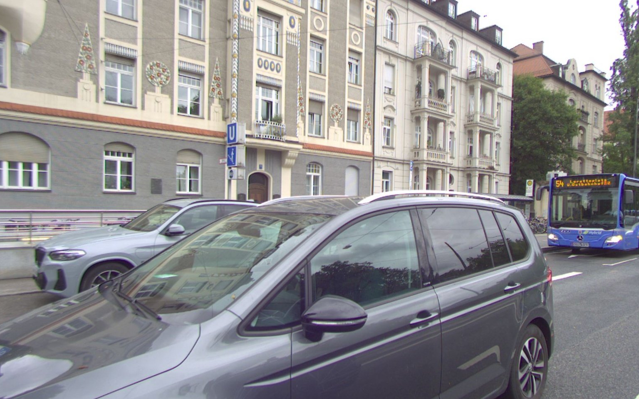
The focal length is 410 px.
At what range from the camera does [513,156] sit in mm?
49687

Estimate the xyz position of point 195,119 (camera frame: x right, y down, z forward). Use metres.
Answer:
(-6.12, -3.79, 20.57)

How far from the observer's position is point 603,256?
14121 millimetres

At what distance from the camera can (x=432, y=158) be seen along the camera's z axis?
31.3m

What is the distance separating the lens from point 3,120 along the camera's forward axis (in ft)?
51.9

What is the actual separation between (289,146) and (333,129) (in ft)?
14.0

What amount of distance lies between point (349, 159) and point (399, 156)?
16.8 ft

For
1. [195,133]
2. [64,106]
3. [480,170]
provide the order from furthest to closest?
[480,170], [195,133], [64,106]

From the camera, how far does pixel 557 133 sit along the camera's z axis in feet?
148

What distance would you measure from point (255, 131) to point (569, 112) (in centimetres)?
3234

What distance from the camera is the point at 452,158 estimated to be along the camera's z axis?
35.3 meters

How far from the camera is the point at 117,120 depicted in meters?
18.2

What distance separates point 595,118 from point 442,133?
3782cm

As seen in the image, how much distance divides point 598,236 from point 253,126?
16003mm

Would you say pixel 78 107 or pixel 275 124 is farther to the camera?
pixel 275 124

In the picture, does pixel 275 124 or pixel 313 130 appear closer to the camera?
pixel 275 124

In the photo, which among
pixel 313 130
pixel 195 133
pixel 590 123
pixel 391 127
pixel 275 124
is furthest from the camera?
pixel 590 123

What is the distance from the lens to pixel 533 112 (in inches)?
1607

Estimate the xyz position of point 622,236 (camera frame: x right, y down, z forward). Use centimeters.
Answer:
(1061, 125, 1434)

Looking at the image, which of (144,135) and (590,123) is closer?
(144,135)

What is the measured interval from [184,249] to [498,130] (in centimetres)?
4213

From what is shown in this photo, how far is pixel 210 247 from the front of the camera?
9.61ft

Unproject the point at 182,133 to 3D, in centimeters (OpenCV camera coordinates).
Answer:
(-661, -305, 2003)
